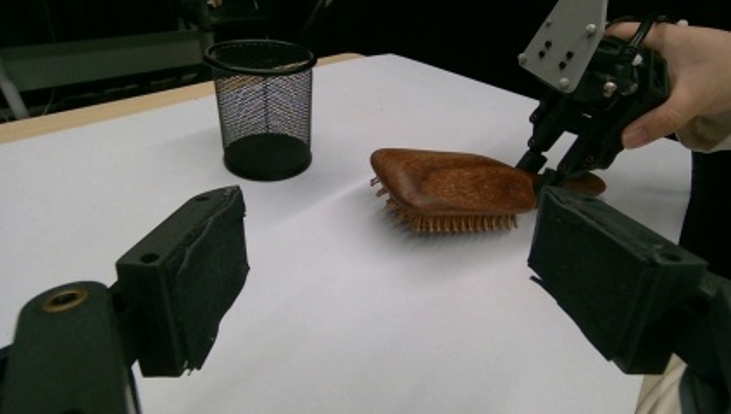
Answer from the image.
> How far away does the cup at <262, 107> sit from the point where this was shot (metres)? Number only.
0.293
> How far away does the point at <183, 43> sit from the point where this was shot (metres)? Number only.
1.657
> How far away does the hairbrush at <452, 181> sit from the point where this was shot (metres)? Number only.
0.282
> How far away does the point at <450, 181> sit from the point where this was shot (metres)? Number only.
0.282
